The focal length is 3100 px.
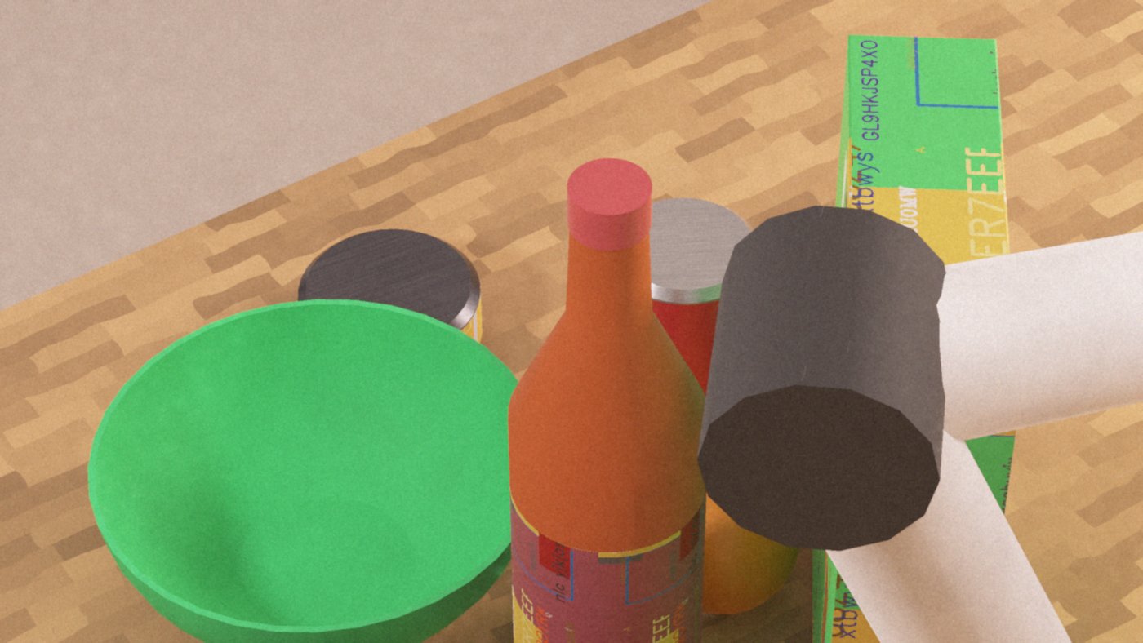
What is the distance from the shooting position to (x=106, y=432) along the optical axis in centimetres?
132.1

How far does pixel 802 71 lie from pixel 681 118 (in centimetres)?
7.4

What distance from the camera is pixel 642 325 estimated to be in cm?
112.0

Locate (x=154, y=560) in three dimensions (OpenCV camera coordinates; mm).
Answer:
(-179, 103, 1328)

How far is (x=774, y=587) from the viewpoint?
1.313 m

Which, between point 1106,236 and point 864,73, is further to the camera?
point 1106,236

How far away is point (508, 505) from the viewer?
133.7cm

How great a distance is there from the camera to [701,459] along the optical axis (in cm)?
78.6

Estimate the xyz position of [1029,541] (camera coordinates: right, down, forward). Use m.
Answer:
(0.202, 0.097, 1.367)

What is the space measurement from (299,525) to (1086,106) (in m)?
0.479

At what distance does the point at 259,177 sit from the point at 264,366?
1.259 meters

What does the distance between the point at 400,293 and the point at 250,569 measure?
6.21 inches

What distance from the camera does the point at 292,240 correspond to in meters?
1.510

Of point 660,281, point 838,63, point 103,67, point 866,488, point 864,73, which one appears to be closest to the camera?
point 866,488

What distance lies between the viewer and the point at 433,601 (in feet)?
4.100

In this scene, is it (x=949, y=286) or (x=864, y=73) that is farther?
(x=864, y=73)

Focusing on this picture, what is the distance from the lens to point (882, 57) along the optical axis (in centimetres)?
117.4
